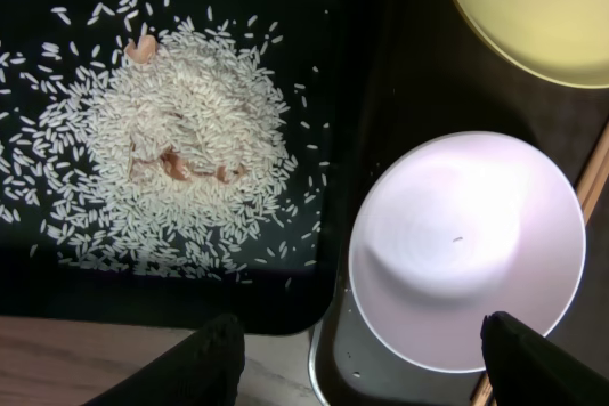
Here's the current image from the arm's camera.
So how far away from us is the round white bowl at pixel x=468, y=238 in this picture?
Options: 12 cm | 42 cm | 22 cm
22 cm

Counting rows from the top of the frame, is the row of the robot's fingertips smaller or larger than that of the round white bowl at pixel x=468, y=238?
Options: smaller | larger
larger

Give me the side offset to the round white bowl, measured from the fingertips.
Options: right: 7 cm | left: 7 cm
right: 7 cm

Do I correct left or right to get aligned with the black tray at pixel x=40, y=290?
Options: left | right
left

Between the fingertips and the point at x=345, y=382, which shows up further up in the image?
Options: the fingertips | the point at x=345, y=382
the fingertips

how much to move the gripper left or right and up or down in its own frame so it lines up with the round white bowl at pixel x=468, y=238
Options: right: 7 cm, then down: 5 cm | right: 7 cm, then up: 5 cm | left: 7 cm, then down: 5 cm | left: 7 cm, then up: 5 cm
right: 7 cm, then down: 5 cm

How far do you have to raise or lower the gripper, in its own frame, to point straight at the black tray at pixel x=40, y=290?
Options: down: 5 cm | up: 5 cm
down: 5 cm

